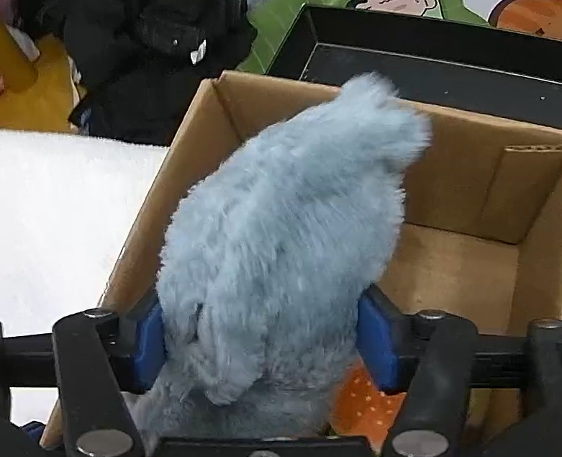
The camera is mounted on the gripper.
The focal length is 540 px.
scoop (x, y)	not in the image
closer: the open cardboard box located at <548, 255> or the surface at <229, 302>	the surface at <229, 302>
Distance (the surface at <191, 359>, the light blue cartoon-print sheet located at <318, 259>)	not in this picture
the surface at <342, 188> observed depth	0.124 m
